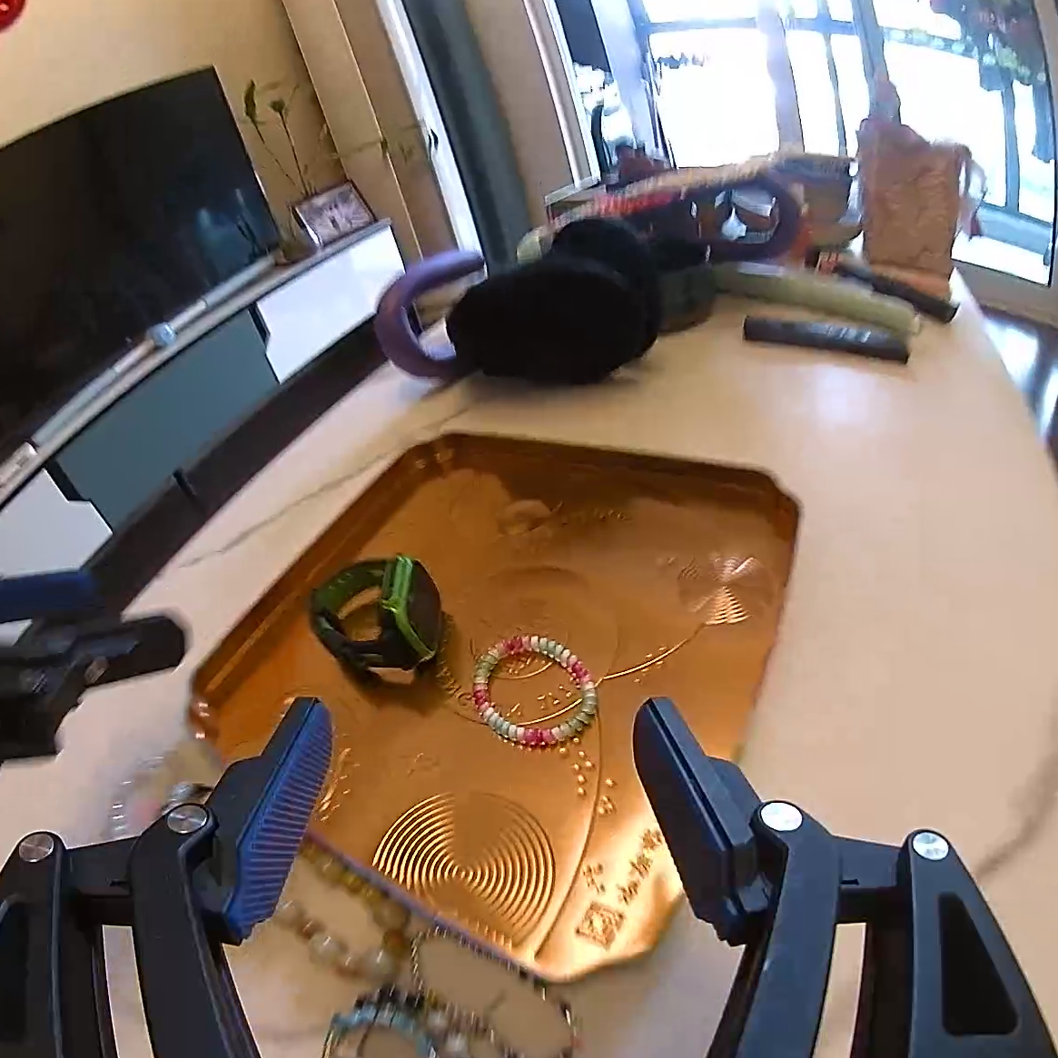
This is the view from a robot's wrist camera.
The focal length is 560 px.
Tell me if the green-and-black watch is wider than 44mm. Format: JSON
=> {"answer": true}
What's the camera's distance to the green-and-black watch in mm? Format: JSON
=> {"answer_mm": 239}
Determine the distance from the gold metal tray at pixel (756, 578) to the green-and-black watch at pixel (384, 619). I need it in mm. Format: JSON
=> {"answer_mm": 173}
